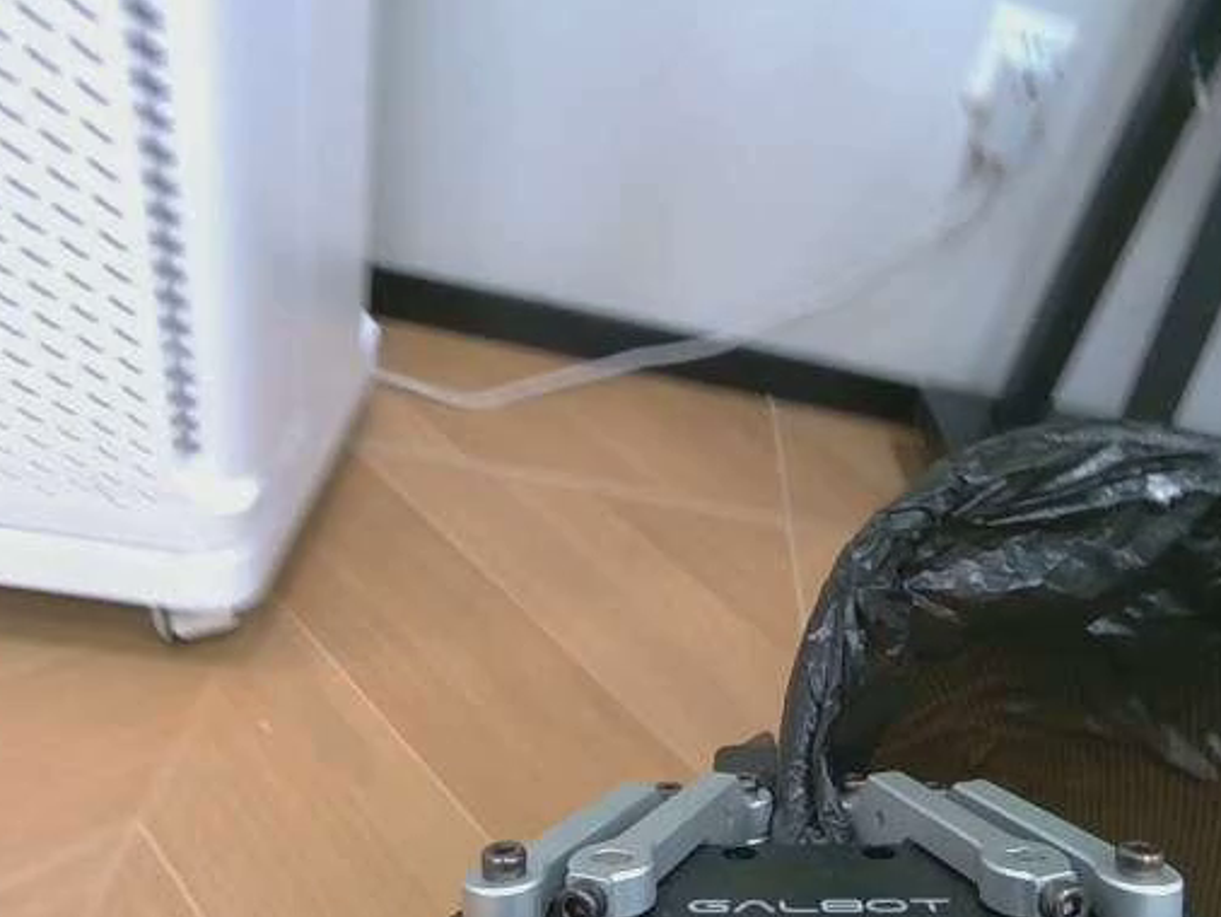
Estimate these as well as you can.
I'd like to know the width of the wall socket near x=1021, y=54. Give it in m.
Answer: It's about 0.075 m across.
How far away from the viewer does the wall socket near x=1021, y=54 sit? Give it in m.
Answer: It's roughly 0.856 m from the lens.
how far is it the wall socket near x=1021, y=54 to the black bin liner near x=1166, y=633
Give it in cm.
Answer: Roughly 77.7 cm in a straight line.
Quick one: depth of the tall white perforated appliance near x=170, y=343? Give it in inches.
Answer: It's about 18.0 in away.
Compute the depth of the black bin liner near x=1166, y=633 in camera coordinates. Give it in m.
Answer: I'd say 0.254 m.
